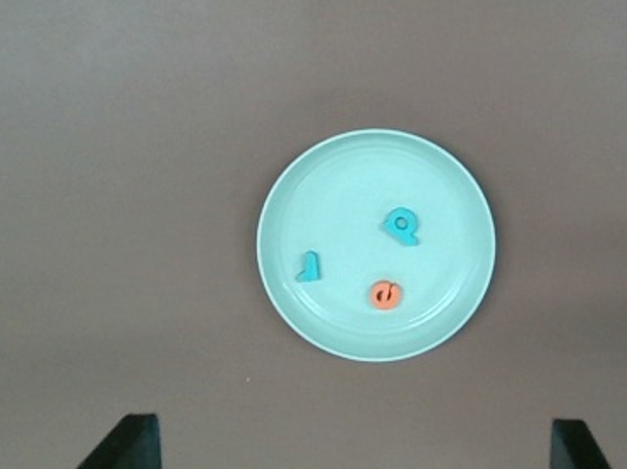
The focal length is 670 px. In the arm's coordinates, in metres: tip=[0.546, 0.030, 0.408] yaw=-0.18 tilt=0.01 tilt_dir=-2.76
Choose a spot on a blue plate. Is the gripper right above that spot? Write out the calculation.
Blue plate: pixel (376, 233)
Spot straight below the gripper: (393, 204)
Offset right in the image ≈ -0.016 m
Offset up in the image ≈ -0.025 m
Image right, in the arm's axes = (cos(yaw), sin(yaw)) = (cos(-0.18), sin(-0.18)) = (0.984, -0.179)
Image up, in the arm's axes = (-sin(yaw), cos(yaw)) = (0.179, 0.984)
Move = offset right * image right + offset up * image up = -0.016 * (0.984, -0.179) + (-0.025) * (0.179, 0.984) = (-0.020, -0.022) m
Goal = tip + move = (0.546, 0.030) + (-0.020, -0.022) = (0.526, 0.008) m
Distance to move = sqrt((-0.020)^2 + (-0.022)^2) = 0.030 m
Lined up (within 0.02 m)? 0.030 >= 0.02, so no
